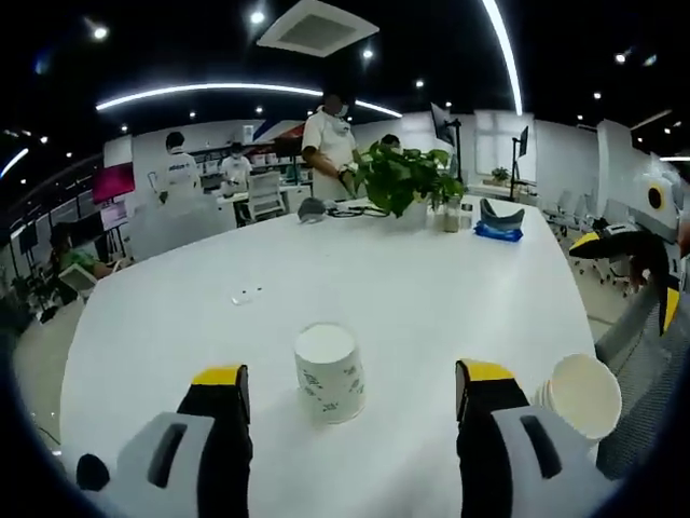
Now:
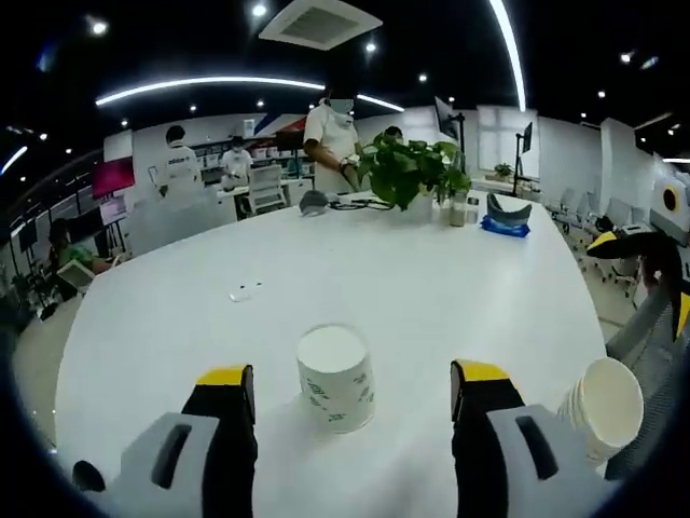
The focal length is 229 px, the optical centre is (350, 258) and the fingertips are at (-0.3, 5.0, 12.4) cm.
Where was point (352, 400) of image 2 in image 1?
[343, 391]
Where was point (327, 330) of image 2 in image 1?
[321, 328]
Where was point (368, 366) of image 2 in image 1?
[357, 359]
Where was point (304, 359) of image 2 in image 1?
[301, 352]
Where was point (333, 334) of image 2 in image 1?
[327, 330]
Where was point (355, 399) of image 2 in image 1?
[346, 390]
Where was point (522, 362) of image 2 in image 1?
[515, 360]
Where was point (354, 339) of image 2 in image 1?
[345, 335]
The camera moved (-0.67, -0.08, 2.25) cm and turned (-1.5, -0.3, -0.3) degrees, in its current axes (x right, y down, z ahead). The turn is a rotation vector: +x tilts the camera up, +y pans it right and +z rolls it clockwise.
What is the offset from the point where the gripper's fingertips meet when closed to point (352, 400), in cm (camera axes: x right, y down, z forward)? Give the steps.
Match in image 1: (343, 391)
Lens distortion: too large to triangulate
Estimated depth ~ 14.7 cm
Right of the camera ~ 0.1 cm
Down from the camera ~ 10.6 cm
From the fingertips = (right, down, depth) - fingertips = (0.1, 10.6, 14.7) - (-0.3, 5.0, 12.4) = (0.4, 5.6, 2.3) cm
Between the fingers? no
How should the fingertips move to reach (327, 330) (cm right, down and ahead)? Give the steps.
Match in image 1: (321, 328)
Lens distortion: small
Without the rotation = (321, 328) rotated by (1.5, 0.3, 0.3) degrees = (322, 321)
Parallax in y = 321 - 330 = -9 px, too small to triangulate
Estimated depth ~ 17.3 cm
Right of the camera ~ -1.8 cm
Down from the camera ~ 5.7 cm
From the fingertips = (right, down, depth) - fingertips = (-1.8, 5.7, 17.3) - (-0.3, 5.0, 12.4) = (-1.5, 0.7, 4.9) cm
Between the fingers? no
